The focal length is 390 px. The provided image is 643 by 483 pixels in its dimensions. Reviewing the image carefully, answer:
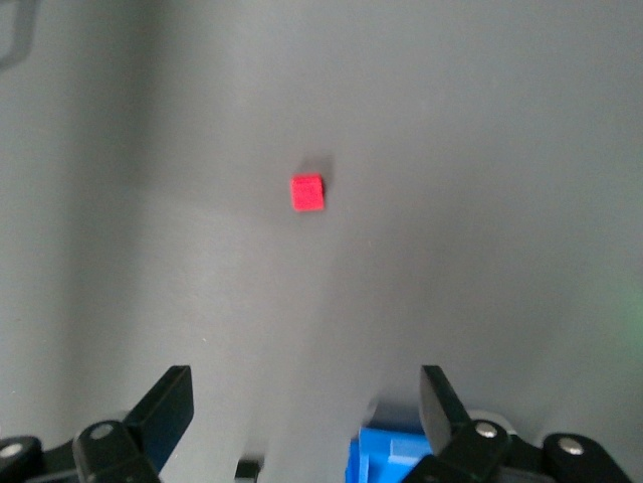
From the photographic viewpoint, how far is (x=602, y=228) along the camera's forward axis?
528 millimetres

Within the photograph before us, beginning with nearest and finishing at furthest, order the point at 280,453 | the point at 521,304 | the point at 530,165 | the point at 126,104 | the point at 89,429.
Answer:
1. the point at 89,429
2. the point at 126,104
3. the point at 530,165
4. the point at 521,304
5. the point at 280,453

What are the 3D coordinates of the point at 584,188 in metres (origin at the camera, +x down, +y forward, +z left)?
(-0.072, 0.509, -0.343)

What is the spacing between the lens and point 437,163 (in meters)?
0.495

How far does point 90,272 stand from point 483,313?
571mm

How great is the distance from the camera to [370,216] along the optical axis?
0.521 m

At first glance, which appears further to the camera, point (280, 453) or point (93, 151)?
point (280, 453)

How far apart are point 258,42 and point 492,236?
389mm

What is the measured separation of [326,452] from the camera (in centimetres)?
67.7

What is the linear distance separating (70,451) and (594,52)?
586 millimetres

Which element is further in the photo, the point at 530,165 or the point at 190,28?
the point at 530,165

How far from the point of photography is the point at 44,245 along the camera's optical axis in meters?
0.527

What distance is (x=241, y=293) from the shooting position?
55.9cm

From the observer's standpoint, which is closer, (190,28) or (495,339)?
(190,28)

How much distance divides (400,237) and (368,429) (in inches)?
12.87

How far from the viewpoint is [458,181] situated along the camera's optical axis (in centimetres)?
50.5

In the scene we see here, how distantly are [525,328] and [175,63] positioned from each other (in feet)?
1.977

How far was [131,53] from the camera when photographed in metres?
0.443

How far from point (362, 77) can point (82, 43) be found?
0.322 meters

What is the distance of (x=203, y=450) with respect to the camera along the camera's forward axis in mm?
673

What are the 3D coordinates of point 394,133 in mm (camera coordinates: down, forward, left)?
(-136, 481, -87)

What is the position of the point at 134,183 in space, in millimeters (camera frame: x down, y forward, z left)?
(-76, 498, 244)

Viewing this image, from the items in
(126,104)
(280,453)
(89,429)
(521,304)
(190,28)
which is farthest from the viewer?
(280,453)
